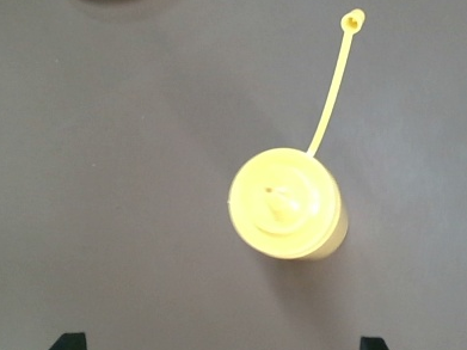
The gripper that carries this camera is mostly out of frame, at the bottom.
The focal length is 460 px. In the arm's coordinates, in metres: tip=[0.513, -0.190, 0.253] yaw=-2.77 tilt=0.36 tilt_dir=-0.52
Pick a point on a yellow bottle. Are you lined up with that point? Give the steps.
Yellow bottle: at (286, 202)
Spot straight below the gripper: (309, 288)
Error right in the picture ≈ 0.009 m, after correcting for the viewing angle (in raw pixels, the point is left of the landing spot)
Error up in the picture ≈ 0.059 m
Picture right, in the arm's axes = (cos(yaw), sin(yaw)) = (cos(-2.77), sin(-2.77)) = (-0.932, -0.363)
Picture up, in the arm's axes = (-sin(yaw), cos(yaw)) = (0.363, -0.932)
Move = error right * picture right + error up * picture up = 0.009 * (-0.932, -0.363) + 0.059 * (0.363, -0.932) = (0.013, -0.058) m
New position = tip + move = (0.513, -0.190) + (0.013, -0.058) = (0.526, -0.248) m
Distance to move = sqrt(0.013^2 + (-0.058)^2) = 0.059 m
Lined up (within 0.02 m)? 0.059 >= 0.02, so no
